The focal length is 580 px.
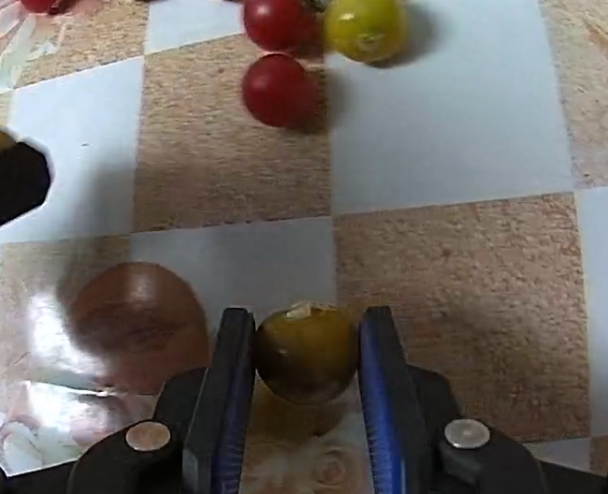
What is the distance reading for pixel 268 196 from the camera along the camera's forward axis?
0.540ft

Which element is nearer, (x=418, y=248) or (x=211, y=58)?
(x=418, y=248)

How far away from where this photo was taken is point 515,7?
5.86 inches

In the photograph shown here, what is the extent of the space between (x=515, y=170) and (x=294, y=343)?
0.248 ft

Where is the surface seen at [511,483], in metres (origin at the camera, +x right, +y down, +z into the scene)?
(0.027, 0.031, 0.067)

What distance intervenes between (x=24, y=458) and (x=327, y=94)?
0.163 meters

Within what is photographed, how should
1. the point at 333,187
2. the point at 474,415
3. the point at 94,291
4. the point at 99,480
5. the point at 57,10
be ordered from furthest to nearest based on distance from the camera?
1. the point at 57,10
2. the point at 94,291
3. the point at 333,187
4. the point at 474,415
5. the point at 99,480

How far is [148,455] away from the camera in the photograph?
2.94 inches

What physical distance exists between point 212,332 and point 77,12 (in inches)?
5.48

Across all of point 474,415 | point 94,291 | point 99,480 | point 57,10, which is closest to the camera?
point 99,480

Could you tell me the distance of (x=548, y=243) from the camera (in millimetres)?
139

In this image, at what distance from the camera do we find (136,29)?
0.627 feet

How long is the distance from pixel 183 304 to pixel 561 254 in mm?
107

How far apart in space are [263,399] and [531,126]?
4.10 inches

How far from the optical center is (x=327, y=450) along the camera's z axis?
0.149 metres

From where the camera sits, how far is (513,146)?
0.145 meters

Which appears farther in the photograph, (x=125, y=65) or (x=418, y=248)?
(x=125, y=65)

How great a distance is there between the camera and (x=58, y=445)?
0.176m

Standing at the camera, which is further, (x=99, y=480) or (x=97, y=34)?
(x=97, y=34)

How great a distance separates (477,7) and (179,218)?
110mm

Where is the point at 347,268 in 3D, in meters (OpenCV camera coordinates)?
(0.012, 0.006, 0.154)

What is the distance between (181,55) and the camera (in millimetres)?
183

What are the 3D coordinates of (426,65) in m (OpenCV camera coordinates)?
(0.035, -0.051, 0.155)
